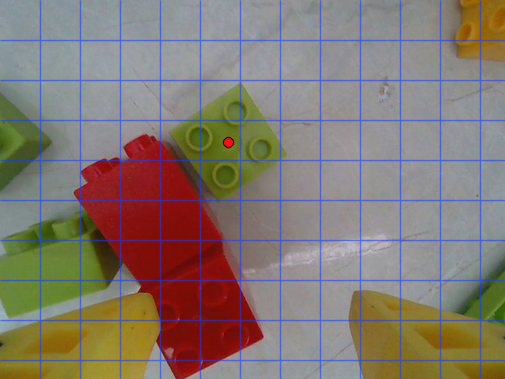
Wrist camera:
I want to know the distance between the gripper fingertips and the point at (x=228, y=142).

~5.6cm.

